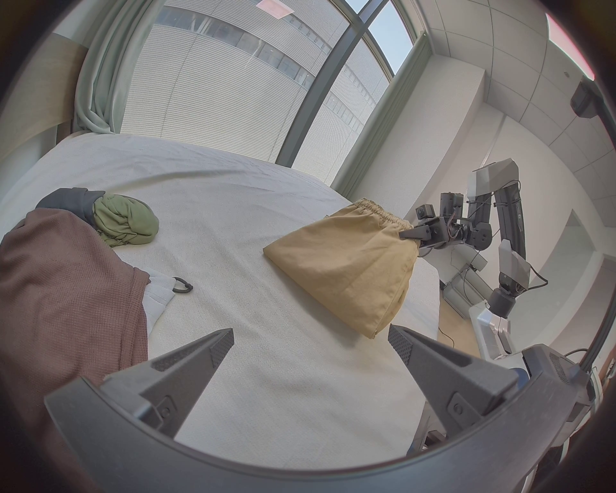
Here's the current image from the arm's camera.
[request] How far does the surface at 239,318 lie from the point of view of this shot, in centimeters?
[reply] Its depth is about 19.9 cm.
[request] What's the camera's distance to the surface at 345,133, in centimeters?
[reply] Maybe 157.3 cm.
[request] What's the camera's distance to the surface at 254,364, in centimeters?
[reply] Approximately 16.2 cm.
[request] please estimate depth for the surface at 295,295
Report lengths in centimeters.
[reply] Close to 28.1 cm.
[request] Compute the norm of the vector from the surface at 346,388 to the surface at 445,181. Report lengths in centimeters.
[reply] About 285.0 cm, straight-line.
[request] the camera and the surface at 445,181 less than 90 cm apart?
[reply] No
